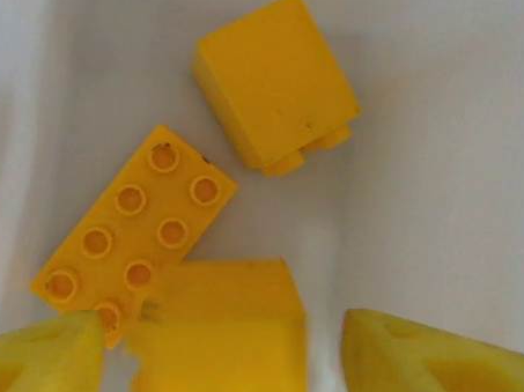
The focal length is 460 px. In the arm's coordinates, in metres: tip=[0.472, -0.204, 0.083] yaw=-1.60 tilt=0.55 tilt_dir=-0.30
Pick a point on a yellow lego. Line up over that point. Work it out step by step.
Yellow lego: at (163, 199)
Going straight down, the gripper lands at: (192, 282)
Gap right in the picture ≈ -0.010 m
Gap up in the picture ≈ 0.028 m
Picture right, in the arm's axes = (cos(yaw), sin(yaw)) = (cos(-1.60), sin(-1.60)) = (-0.029, -1.000)
Picture up, in the arm's axes = (-sin(yaw), cos(yaw)) = (1.000, -0.029)
Move = gap right · picture right + gap up · picture up = -0.010 · (-0.029, -1.000) + 0.028 · (1.000, -0.029) = (0.028, 0.009) m
New position = tip + move = (0.472, -0.204) + (0.028, 0.009) = (0.500, -0.195) m
Length of the move = √(0.028² + 0.009²) = 0.029 m
Already lined up (within 0.02 m)? 0.029 ≥ 0.02, so no
